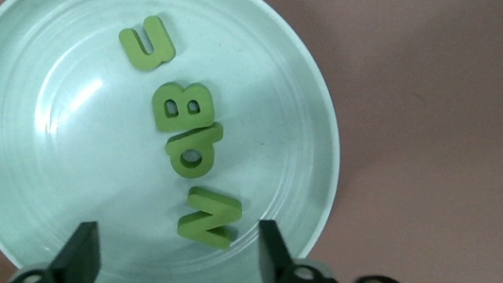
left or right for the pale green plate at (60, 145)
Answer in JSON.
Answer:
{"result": "left"}
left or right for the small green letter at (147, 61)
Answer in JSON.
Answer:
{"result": "left"}
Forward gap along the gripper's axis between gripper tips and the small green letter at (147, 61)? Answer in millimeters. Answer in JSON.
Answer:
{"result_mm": 32}
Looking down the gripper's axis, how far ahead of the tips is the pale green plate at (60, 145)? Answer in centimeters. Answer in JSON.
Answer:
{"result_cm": 5.2}
